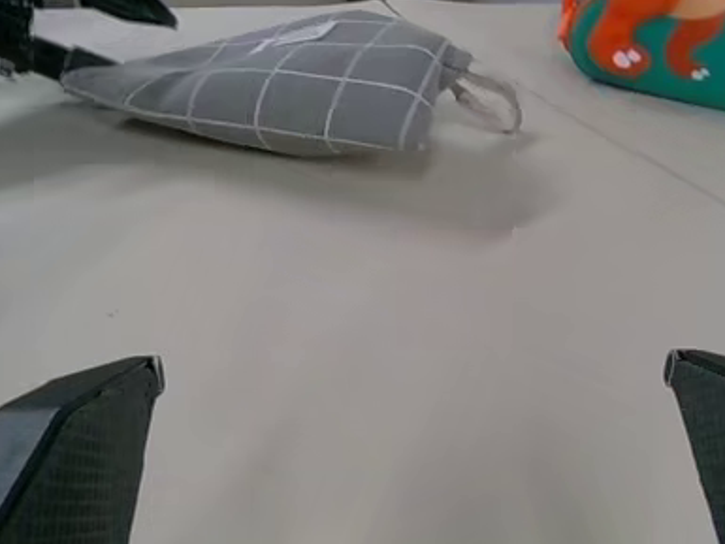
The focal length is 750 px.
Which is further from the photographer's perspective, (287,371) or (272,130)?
(272,130)

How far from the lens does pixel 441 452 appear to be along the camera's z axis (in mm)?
217

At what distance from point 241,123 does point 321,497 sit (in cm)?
23.4

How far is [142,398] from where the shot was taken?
0.098 metres

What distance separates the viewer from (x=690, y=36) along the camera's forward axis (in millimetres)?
534

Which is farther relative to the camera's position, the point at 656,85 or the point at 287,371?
the point at 656,85

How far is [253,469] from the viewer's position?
0.208 meters

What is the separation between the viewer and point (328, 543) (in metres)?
0.187

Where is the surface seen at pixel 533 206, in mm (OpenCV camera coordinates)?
(88, -33, 380)

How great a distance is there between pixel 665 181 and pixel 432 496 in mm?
290

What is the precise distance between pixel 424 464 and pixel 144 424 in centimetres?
12.8

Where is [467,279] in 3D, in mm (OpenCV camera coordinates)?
(44, 4, 308)

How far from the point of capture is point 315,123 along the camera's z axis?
0.371m

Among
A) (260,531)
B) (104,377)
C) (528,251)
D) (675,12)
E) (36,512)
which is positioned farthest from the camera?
(675,12)

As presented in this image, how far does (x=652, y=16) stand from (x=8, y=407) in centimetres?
56.1

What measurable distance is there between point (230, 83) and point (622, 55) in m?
0.313

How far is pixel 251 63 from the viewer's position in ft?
1.304

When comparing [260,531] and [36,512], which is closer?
[36,512]

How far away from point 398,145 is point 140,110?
0.146 m

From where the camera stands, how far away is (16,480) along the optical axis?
65 mm

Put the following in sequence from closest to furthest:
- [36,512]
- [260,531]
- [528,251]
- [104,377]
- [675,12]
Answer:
[36,512]
[104,377]
[260,531]
[528,251]
[675,12]

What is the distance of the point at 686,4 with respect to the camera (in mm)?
532

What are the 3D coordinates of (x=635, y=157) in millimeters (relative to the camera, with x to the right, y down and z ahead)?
(166, -69, 450)
